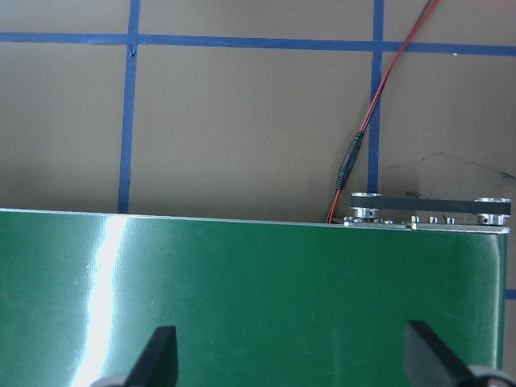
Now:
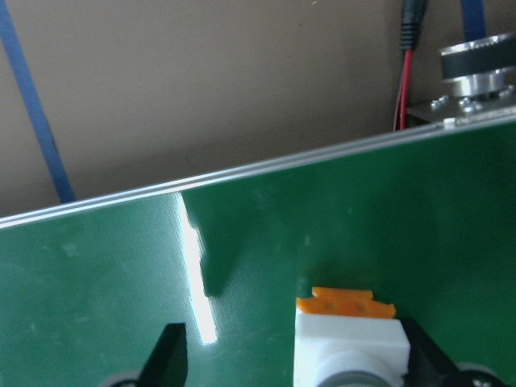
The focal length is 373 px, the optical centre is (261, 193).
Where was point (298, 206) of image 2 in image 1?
[271, 245]
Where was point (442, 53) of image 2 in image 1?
[352, 194]
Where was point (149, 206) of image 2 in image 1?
[196, 226]
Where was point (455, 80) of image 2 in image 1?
[355, 208]
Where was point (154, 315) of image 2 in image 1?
[174, 289]
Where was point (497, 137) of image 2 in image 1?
[365, 235]
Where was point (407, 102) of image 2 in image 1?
[333, 215]
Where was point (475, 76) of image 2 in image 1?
[364, 209]
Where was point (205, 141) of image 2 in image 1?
[220, 206]
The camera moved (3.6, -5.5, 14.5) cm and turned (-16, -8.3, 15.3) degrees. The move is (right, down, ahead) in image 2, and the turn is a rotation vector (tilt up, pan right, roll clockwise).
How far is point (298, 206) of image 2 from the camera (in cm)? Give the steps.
Match in image 1: (271, 245)
Lens distortion: small
With the camera's turn undone = (271, 245) rotated by (16, 8.3, -15.3) degrees = (325, 129)
Shift in y = 129 - 206 = -77 px
Pixels from centre = 129 - 193 = -64 px
Depth = (focal length * move down - pixels from centre * move ahead) / shift = (373 * (-5.5) - (-64) * 14.5) / (-77) = (-2051.5 - (-928)) / (-77) = -1123.5 / (-77) = 14.6 cm
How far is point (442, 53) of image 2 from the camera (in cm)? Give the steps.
Match in image 1: (352, 194)
Lens distortion: small
With the camera's turn undone = (352, 194) rotated by (16, 8.3, -15.3) degrees = (400, 51)
Shift in x = 400 - 442 = -42 px
Pixels from centre = 400 - 261 = 139 px
Depth = (focal length * move right - pixels from centre * move ahead) / shift = (373 * 3.6 - 139 * 14.5) / (-42) = (1342.8 - 2015.5) / (-42) = -672.7 / (-42) = 16.0 cm
